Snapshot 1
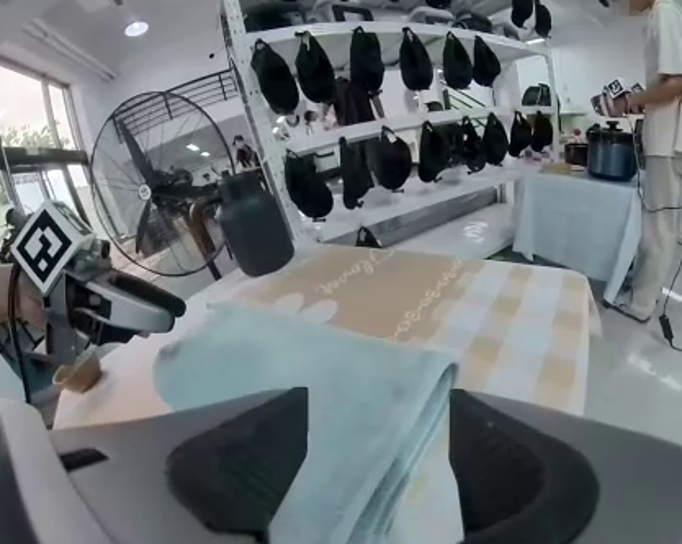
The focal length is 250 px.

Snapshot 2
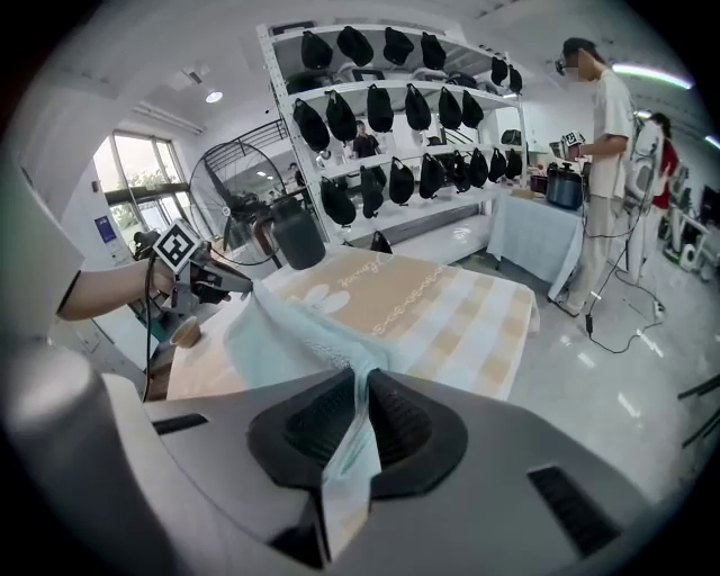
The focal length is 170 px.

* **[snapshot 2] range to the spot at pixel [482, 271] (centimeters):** 130.9
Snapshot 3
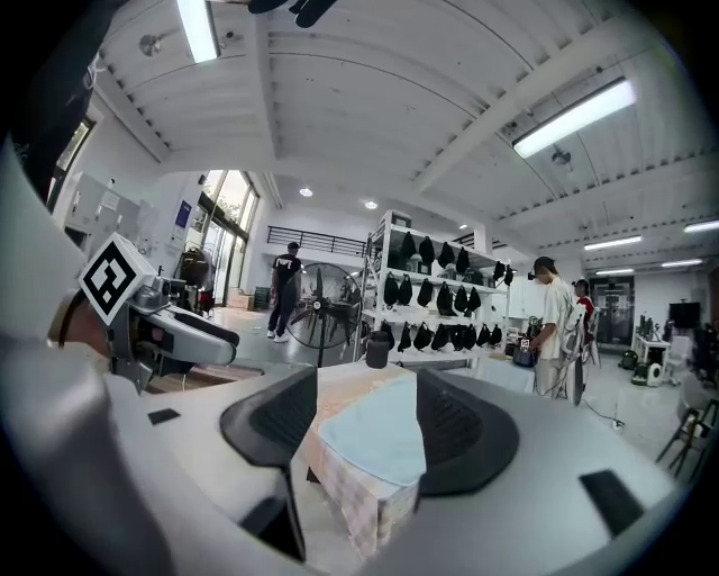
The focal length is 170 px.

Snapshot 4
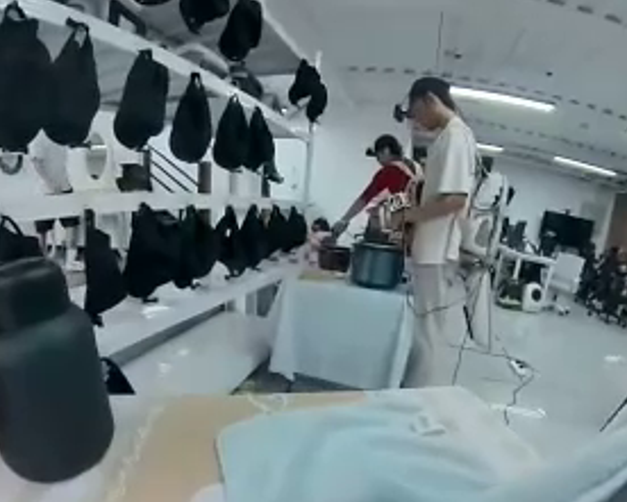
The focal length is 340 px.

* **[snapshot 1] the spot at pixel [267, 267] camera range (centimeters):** 53.4
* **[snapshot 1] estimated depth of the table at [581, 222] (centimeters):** 86.6
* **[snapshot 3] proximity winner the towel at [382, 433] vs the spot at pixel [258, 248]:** towel at [382, 433]
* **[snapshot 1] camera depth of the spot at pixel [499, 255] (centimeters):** 149.1
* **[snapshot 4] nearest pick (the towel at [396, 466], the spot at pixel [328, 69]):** towel at [396, 466]
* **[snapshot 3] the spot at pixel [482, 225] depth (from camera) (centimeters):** 258.3
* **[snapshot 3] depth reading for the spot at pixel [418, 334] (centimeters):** 152.1
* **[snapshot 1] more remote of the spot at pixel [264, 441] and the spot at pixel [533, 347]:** spot at pixel [533, 347]
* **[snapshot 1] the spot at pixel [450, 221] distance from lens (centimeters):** 197.4
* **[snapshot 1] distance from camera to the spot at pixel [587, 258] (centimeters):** 88.3
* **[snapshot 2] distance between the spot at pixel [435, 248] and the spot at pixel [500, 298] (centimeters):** 141.5
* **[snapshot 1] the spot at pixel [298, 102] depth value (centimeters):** 78.2
